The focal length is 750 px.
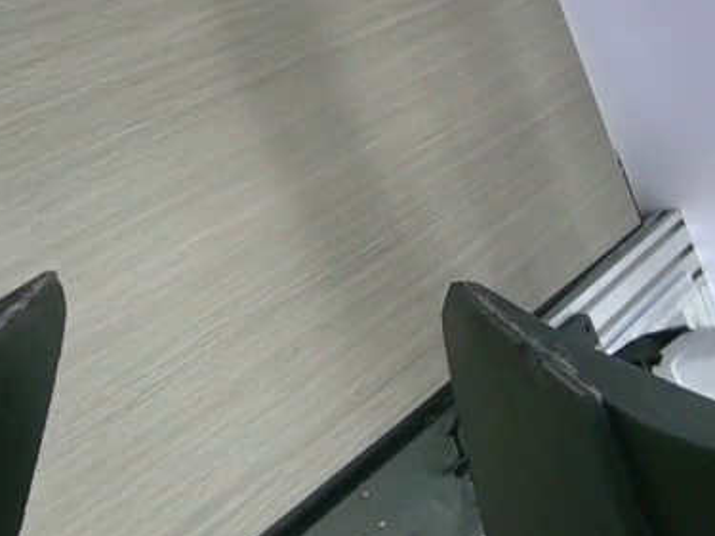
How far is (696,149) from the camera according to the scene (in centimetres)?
81.1

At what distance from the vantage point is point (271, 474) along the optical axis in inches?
20.70

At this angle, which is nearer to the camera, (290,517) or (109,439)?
(109,439)

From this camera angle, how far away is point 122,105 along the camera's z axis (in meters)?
0.47

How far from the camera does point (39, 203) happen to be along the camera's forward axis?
17.13 inches

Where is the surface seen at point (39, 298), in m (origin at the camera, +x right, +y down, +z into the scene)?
(-0.057, 0.006, 0.129)

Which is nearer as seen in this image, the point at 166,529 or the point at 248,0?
the point at 166,529

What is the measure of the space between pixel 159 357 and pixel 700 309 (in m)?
0.64

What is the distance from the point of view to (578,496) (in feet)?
0.30

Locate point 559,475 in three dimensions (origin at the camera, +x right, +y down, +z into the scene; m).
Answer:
(0.024, 0.025, 0.097)

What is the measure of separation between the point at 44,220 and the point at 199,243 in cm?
10.5

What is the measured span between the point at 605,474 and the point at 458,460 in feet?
1.86

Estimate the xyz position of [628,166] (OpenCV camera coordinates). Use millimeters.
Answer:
(300, -114, 863)

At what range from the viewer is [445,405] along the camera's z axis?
631 mm

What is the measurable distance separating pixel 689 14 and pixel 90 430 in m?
0.66

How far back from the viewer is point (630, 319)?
2.601 feet

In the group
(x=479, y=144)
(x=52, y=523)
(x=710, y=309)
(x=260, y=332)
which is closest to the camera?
(x=52, y=523)

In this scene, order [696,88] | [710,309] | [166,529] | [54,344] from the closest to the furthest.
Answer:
1. [54,344]
2. [166,529]
3. [696,88]
4. [710,309]

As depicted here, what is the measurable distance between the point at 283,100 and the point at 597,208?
0.38 metres

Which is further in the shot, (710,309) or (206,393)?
(710,309)

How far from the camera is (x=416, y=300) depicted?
0.62m

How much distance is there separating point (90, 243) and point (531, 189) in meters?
0.42

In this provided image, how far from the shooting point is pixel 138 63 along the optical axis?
479 mm
